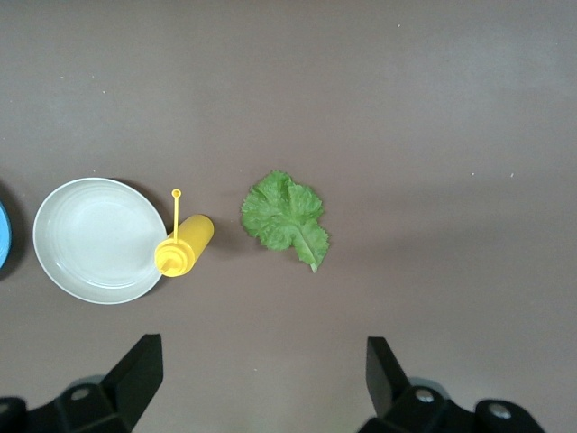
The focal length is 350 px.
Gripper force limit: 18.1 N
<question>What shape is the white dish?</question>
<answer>Round, like a circle</answer>
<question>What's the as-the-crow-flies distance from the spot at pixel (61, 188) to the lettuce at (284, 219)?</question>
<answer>A string stretched from the spot at pixel (61, 188) to the lettuce at (284, 219) would measure 0.326 meters.</answer>
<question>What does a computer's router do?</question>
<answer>A router passes data between networks, such as a home network and the internet.</answer>
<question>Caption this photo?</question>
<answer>A white plate, a yellow squeeze bottle and a green leaf lie on a plain surface in front of a gripper.</answer>
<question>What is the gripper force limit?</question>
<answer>The gripper force limit is 18.1 N.</answer>
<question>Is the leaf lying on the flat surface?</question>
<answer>Yes, the leaf is lying on the flat surface.</answer>
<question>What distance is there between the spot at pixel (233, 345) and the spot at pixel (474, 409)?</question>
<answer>distance from the spot at pixel (233, 345) to the spot at pixel (474, 409) is roughly 0.540 meters</answer>
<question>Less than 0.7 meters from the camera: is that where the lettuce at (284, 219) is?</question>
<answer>Yes.</answer>
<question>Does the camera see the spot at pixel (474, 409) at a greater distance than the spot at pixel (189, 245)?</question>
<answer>No.</answer>
